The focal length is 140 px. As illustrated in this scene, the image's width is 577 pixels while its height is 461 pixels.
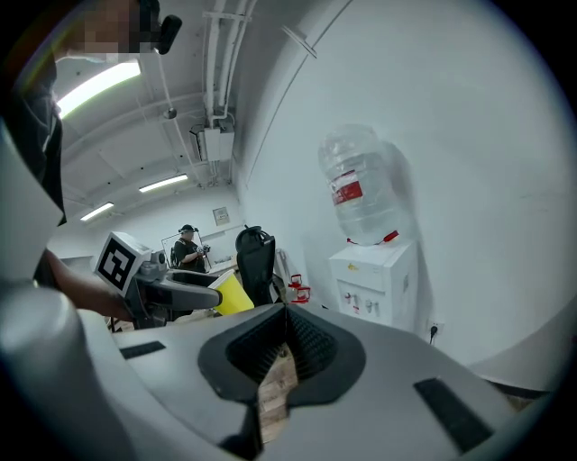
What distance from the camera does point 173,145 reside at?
186.8 cm

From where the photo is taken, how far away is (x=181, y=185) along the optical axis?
2928mm

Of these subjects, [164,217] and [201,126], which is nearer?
[201,126]

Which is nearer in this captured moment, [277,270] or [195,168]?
[277,270]

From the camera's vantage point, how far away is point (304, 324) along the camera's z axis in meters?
0.080

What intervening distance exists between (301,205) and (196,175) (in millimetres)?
2997

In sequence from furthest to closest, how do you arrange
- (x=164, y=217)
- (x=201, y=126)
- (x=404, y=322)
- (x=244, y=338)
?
1. (x=164, y=217)
2. (x=201, y=126)
3. (x=404, y=322)
4. (x=244, y=338)

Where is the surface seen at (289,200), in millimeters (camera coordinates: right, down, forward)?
(9, -330, 1349)

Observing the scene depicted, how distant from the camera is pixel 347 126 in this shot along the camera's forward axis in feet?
1.357

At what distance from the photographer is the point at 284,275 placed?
1.891 metres

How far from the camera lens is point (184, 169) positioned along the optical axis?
8.321 ft

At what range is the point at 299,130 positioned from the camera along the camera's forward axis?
0.897 metres

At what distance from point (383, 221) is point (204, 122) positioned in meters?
2.659

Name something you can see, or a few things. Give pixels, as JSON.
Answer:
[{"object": "cup", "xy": [233, 293]}]

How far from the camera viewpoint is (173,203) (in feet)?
10.009

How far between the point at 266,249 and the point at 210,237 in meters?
3.236

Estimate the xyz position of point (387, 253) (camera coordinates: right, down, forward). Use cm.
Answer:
(33.6, 7.0, 40.6)

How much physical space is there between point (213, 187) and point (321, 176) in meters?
3.737
